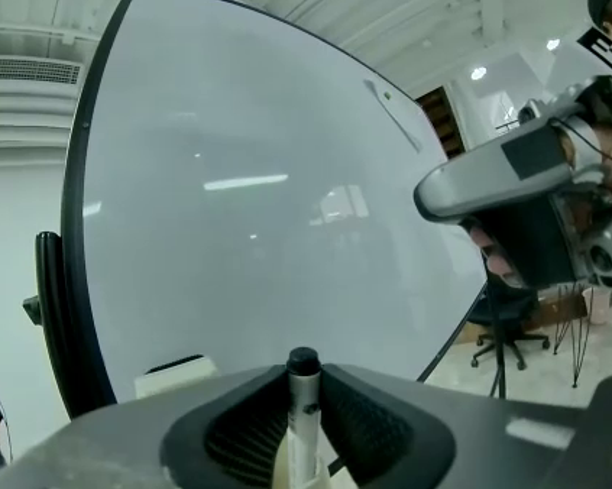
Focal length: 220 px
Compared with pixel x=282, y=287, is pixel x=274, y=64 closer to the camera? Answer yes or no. no
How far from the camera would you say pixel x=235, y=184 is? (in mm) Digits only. 233
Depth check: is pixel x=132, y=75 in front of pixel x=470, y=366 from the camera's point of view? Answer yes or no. yes
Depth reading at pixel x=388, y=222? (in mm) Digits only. 408
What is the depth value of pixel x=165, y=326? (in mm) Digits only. 155
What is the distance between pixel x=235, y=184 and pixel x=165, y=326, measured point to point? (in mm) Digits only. 161
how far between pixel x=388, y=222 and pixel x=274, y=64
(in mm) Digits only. 369
